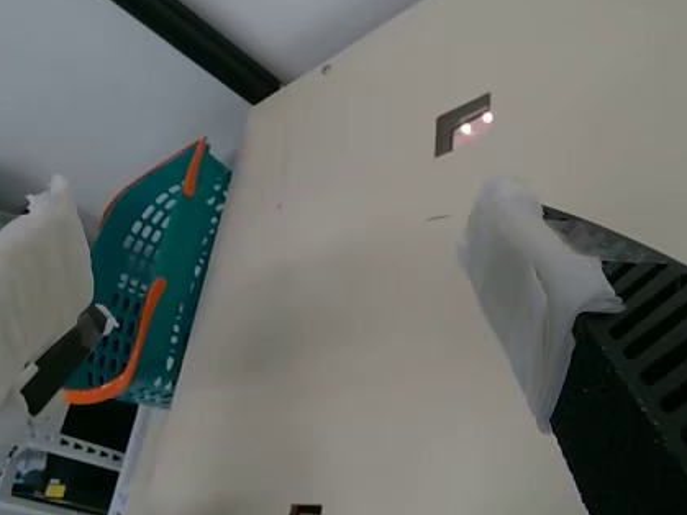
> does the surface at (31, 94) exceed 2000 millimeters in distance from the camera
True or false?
False.
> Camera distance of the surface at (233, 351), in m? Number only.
0.712
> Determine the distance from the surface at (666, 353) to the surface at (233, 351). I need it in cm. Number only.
65.8
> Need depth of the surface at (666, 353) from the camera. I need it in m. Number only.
0.080
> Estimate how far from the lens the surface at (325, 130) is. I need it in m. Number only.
0.780
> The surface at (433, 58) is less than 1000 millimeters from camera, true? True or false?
True.
